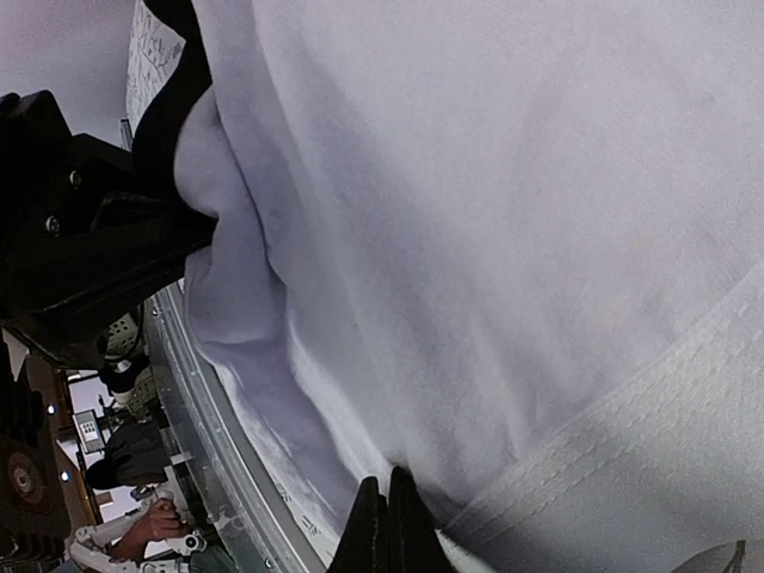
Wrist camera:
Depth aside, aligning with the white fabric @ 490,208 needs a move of 1.4 cm to the right and 7.3 cm up.
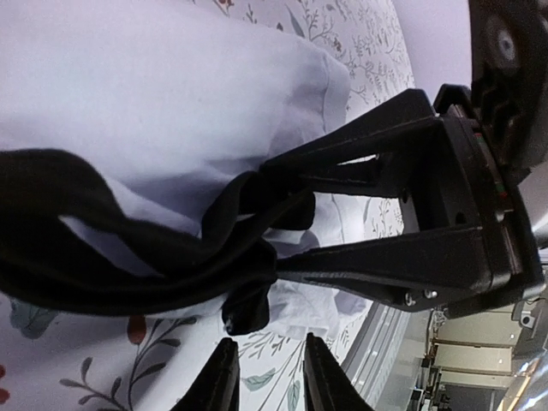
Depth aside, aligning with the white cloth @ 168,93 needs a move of 3.5 cm to the left and 8.1 cm up.
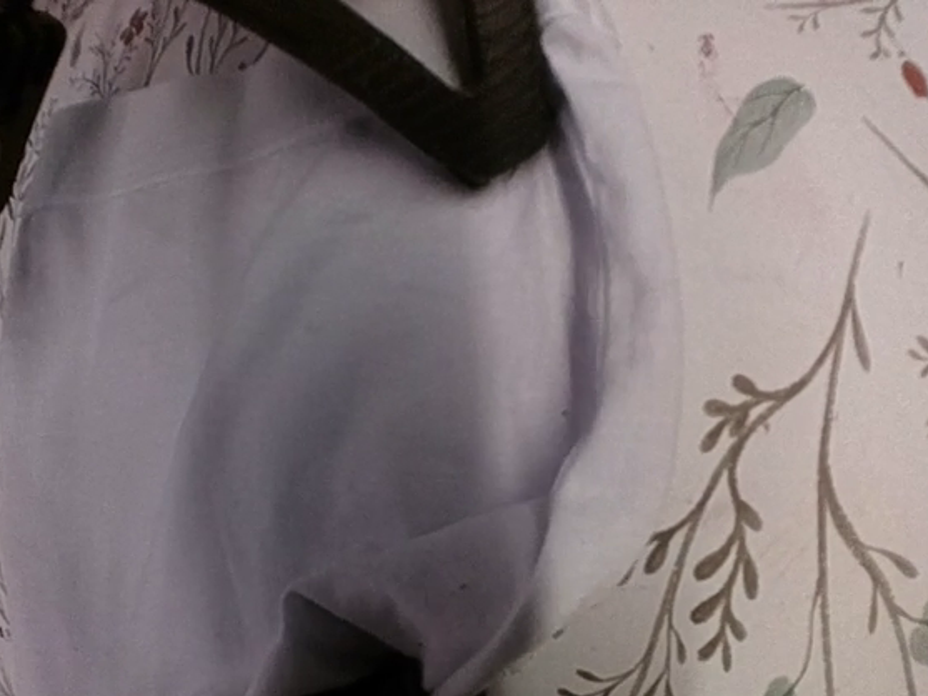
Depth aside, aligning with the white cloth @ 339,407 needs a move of 1.8 cm to the left and 4.0 cm up.
